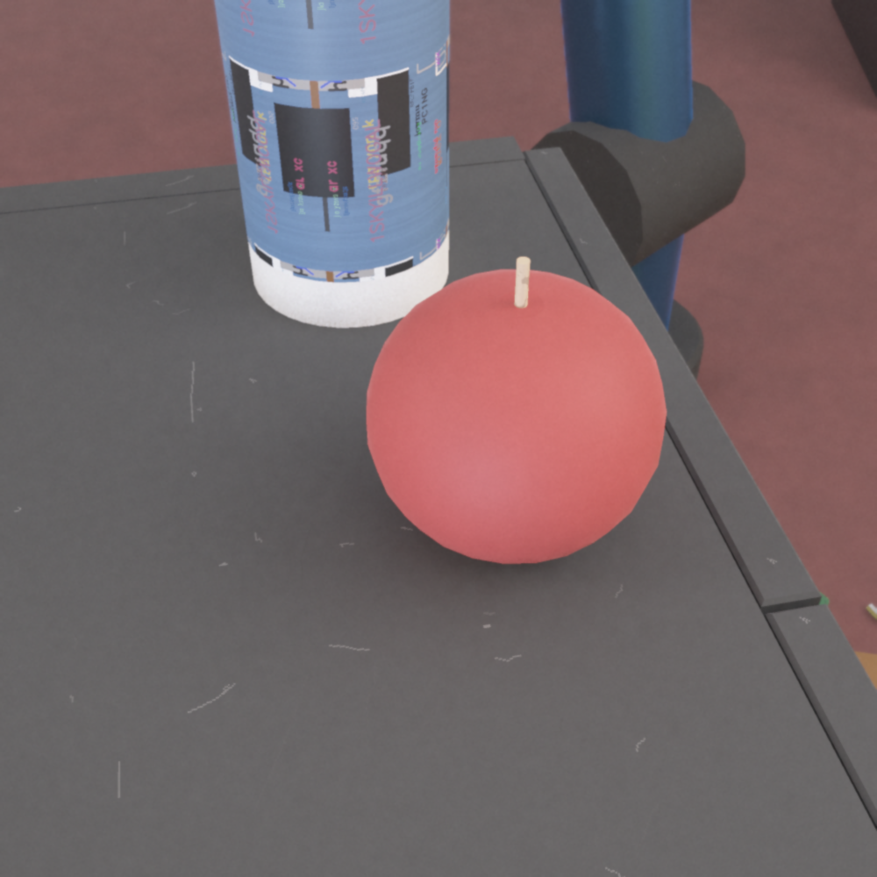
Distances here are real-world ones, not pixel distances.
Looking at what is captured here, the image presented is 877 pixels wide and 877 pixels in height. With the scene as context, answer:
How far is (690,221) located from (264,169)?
465mm

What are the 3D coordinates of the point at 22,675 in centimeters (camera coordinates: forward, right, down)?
(22.3, -8.4, 4.8)

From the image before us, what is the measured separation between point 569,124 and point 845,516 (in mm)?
302

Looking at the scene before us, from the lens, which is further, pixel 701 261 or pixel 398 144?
pixel 701 261

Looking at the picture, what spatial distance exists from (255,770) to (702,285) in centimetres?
74.9

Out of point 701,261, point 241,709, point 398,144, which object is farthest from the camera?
point 701,261

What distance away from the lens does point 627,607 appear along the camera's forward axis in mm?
235

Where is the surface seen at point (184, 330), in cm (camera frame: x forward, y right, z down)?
(30.6, -7.0, -3.0)

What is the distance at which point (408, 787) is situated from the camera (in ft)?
0.670

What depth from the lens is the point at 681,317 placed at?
0.800 metres

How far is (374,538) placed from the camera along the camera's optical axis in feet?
0.819

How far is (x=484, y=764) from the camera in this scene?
20.8 centimetres

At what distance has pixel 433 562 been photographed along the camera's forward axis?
244mm

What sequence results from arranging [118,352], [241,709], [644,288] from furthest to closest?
[644,288], [118,352], [241,709]

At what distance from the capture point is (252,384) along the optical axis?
289 millimetres

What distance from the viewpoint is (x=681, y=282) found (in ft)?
2.928

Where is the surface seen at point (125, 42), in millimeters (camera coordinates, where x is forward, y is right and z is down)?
(1238, -349, -442)

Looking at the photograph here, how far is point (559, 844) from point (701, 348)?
2.030 feet

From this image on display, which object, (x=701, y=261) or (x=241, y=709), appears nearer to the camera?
(x=241, y=709)

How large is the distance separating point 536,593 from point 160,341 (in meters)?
0.131

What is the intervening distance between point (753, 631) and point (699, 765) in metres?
0.035

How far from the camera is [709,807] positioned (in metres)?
0.201

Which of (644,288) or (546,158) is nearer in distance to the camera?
(546,158)
